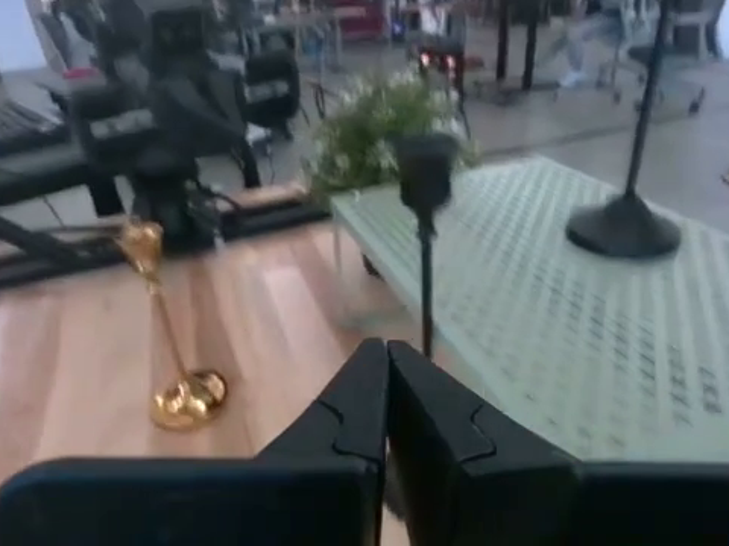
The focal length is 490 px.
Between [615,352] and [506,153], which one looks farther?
[506,153]

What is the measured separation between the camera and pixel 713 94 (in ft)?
14.108

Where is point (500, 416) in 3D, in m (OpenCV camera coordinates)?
(0.019, 0.020, 0.071)

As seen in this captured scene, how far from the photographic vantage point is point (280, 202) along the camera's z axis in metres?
0.735

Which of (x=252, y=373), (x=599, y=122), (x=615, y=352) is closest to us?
(x=615, y=352)

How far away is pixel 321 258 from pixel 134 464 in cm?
58.2

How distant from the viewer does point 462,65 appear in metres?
4.428

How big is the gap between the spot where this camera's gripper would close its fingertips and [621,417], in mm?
143

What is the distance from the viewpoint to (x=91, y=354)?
473 mm

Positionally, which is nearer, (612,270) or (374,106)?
(612,270)

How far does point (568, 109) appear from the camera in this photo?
415.7 cm

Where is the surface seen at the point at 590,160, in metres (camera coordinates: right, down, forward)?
(1.414, -0.712, 3.178)

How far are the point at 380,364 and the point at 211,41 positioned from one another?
15.23 inches

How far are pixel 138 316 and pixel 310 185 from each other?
9.42 inches

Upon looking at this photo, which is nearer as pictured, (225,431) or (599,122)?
(225,431)

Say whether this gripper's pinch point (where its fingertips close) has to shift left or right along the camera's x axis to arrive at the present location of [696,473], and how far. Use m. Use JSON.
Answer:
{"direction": "right", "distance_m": 0.019}

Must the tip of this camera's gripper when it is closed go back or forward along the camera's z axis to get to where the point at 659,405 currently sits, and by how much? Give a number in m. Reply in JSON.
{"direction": "forward", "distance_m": 0.100}

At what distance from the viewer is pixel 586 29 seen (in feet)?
15.508

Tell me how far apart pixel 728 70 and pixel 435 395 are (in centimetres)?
625.4

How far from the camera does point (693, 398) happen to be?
21.2cm

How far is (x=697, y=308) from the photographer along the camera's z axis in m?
0.265

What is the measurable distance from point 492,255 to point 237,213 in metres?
0.474

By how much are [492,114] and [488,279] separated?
166.10 inches

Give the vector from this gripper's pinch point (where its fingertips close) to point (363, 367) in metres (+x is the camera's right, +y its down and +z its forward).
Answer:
(-0.005, -0.002, -0.021)

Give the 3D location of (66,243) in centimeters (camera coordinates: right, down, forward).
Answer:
(-38.9, -3.9, 62.1)

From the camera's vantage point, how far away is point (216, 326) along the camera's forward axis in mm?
503

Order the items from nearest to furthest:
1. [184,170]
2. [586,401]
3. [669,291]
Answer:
[586,401] < [669,291] < [184,170]
